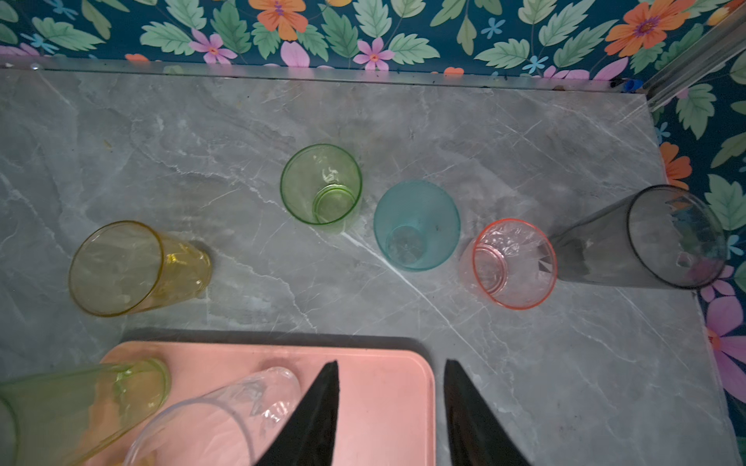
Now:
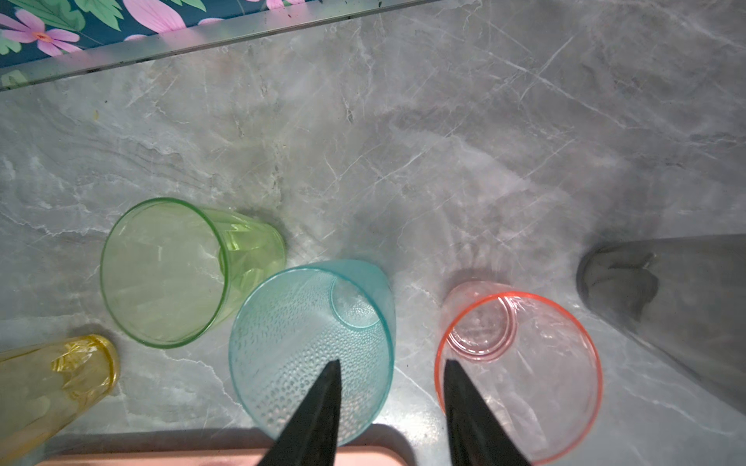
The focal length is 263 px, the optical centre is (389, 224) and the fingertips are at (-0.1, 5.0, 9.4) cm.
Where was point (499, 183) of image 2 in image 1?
[499, 190]
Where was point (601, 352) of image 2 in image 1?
[557, 300]
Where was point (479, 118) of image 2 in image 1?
[489, 152]
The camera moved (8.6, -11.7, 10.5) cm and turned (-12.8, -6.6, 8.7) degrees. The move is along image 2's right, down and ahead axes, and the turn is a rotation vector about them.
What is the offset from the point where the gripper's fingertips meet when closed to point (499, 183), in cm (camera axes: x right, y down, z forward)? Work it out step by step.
Match in image 1: (499, 190)
Lens distortion: small
With the camera's turn undone = (499, 190) rotated by (12.8, 6.6, -8.7) degrees = (533, 102)
Disparity in y = 102 - 183 = -81 px
Pixels from centre = 102 - 224 = -122 px
Depth = (focal length · move down - pixels from centre · move ahead) / disparity = (263 · (-11.7) - (-122) · 10.5) / (-81) = (-3077.1 - (-1281)) / (-81) = -1796.1 / (-81) = 22.2 cm
Right of the camera ≈ 9.2 cm
Down from the camera ≈ -3.2 cm
From the fingertips = (right, down, depth) - fingertips = (9.2, -3.2, 22.2) - (-0.1, 5.0, 9.4) = (9.3, -8.2, 12.8) cm
Is that point where the fingertips would close? no
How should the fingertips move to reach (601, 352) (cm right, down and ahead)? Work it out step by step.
Match in image 1: (557, 300)
Lens distortion: small
With the camera's turn undone = (557, 300) rotated by (12.8, 6.6, -8.7) degrees = (603, 213)
Disparity in y = 213 - 352 = -139 px
Pixels from centre = 213 - 224 = -11 px
Depth = (focal length · move down - pixels from centre · move ahead) / disparity = (263 · (-11.7) - (-11) · 10.5) / (-139) = (-3077.1 - (-115.5)) / (-139) = -2961.6 / (-139) = 21.3 cm
Right of the camera ≈ 17.1 cm
Down from the camera ≈ 9.7 cm
From the fingertips = (right, down, depth) - fingertips = (17.1, 9.7, 21.3) - (-0.1, 5.0, 9.4) = (17.2, 4.7, 11.9) cm
Is that point where the fingertips would close? no
